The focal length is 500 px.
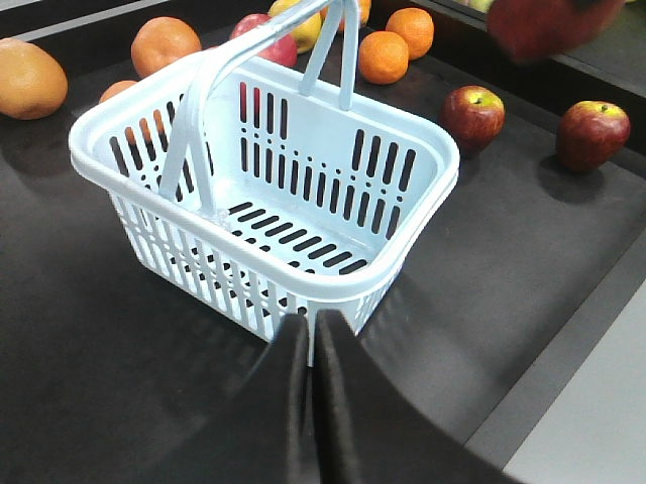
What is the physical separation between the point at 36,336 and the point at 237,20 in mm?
628

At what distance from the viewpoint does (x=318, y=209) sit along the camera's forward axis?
52.3 centimetres

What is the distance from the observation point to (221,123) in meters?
0.52

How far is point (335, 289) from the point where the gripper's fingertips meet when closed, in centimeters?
17.3

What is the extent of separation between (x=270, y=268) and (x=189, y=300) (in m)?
0.19

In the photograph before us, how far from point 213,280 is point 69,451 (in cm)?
15.8

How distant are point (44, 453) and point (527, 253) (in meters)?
0.46

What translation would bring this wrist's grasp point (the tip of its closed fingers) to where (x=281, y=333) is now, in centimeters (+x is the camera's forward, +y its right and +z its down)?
(-1.9, -0.6, -0.8)

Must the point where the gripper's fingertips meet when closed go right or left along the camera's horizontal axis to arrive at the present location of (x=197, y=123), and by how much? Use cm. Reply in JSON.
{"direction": "left", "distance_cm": 6.3}

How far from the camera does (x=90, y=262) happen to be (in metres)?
0.49

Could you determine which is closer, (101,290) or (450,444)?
(450,444)

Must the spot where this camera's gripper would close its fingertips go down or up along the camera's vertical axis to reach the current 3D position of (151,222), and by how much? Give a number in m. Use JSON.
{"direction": "up", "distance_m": 0.031}

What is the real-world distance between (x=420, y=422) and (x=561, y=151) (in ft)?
2.00

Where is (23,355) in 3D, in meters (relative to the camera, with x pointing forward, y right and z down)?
(0.416, -0.237, 0.109)

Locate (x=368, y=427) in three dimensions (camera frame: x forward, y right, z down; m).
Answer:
(0.071, 0.008, 0.029)

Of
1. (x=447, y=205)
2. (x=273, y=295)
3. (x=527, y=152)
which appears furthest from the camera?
(x=527, y=152)

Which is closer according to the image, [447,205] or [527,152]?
[447,205]

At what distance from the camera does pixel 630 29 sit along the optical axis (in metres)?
0.89

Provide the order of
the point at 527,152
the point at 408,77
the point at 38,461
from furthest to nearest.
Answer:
the point at 408,77
the point at 527,152
the point at 38,461

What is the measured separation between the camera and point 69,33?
0.68 meters

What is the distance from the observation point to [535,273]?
1.623ft

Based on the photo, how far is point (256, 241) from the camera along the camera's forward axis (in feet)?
1.67

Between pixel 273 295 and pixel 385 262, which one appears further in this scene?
pixel 273 295

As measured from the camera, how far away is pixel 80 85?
708 millimetres

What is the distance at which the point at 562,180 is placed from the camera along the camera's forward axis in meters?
0.60

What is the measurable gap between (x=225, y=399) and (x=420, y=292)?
0.20 meters

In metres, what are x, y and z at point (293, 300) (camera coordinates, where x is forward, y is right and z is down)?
(0.321, -0.011, 0.050)
